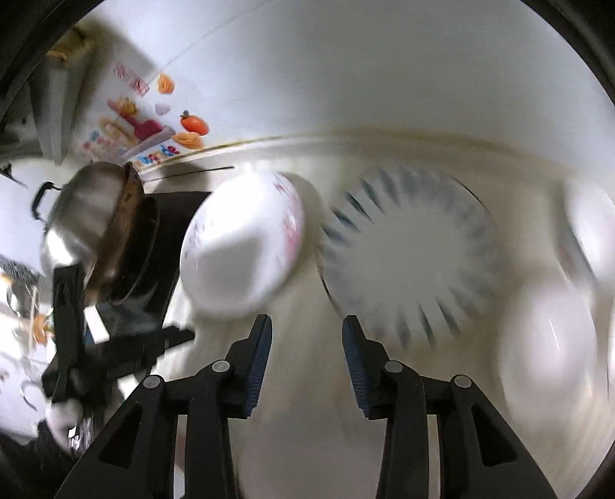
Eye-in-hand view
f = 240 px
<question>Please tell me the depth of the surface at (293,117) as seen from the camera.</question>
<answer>It's about 26.1 cm away.</answer>
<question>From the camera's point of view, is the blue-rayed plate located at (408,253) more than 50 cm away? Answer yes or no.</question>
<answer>No.</answer>
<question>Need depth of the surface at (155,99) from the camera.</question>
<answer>Depth: 25.1 cm.</answer>
